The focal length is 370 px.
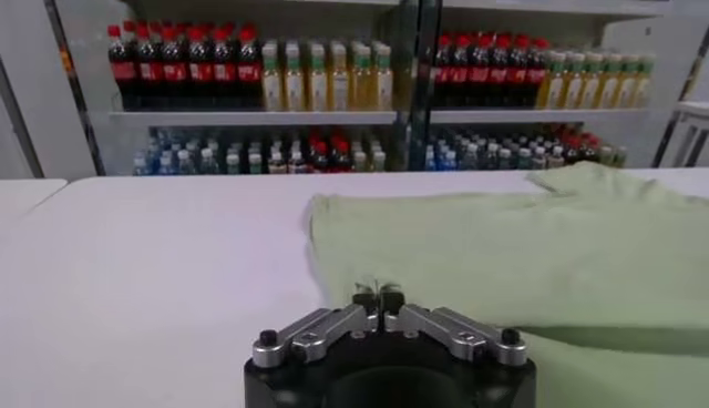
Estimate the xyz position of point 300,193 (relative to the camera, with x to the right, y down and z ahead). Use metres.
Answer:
(-0.071, -0.022, 0.481)

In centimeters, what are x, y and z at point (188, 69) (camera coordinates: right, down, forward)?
(-50.3, -42.5, 110.1)

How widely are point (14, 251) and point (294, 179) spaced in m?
0.308

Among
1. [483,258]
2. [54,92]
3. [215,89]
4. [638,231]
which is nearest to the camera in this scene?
[483,258]

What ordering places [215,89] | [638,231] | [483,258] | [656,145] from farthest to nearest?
[656,145]
[215,89]
[638,231]
[483,258]

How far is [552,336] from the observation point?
0.286 metres

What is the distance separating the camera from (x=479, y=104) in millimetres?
1292

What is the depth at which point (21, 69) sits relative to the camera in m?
1.532

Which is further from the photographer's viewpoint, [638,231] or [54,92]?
[54,92]

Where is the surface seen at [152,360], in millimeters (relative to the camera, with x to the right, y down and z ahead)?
(-139, 103, 248)

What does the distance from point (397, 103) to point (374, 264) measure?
0.953 m

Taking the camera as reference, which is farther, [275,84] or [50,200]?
[275,84]

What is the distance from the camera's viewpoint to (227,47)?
109.4cm

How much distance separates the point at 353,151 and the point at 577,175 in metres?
0.849

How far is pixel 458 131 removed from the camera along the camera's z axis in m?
1.515

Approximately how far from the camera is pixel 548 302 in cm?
31.6

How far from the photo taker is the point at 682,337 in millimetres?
288

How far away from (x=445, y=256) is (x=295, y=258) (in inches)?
5.98

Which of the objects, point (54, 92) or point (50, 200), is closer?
point (50, 200)

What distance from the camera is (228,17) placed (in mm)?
1297

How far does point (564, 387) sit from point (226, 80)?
1.148 meters

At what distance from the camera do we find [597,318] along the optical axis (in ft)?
0.971

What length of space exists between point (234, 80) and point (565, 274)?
42.16 inches
